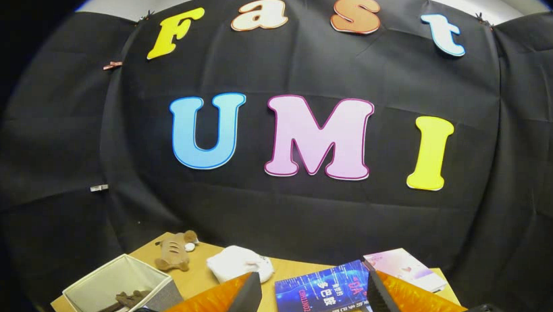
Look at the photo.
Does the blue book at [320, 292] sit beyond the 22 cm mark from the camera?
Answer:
Yes
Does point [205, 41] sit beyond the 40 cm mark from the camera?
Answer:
Yes
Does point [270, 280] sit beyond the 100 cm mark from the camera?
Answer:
No
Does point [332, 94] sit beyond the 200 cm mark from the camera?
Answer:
No
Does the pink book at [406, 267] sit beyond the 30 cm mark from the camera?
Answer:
Yes
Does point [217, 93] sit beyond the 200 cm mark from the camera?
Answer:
No
